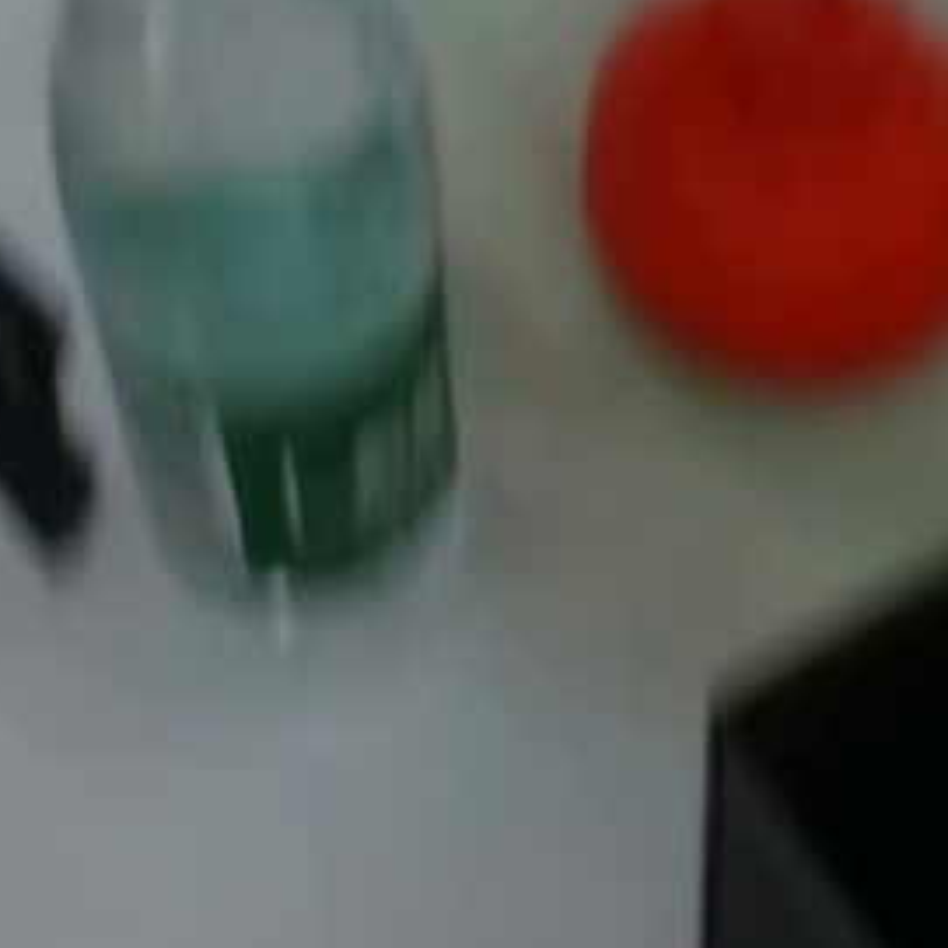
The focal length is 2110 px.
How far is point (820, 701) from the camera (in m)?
0.270
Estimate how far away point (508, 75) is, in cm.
45.8
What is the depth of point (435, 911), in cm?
37.2
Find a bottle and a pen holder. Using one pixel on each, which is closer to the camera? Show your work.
Bottle: pixel (243, 155), depth ≈ 31.5 cm
Pen holder: pixel (890, 827), depth ≈ 26.7 cm
Depths: 26.7 < 31.5
Answer: pen holder
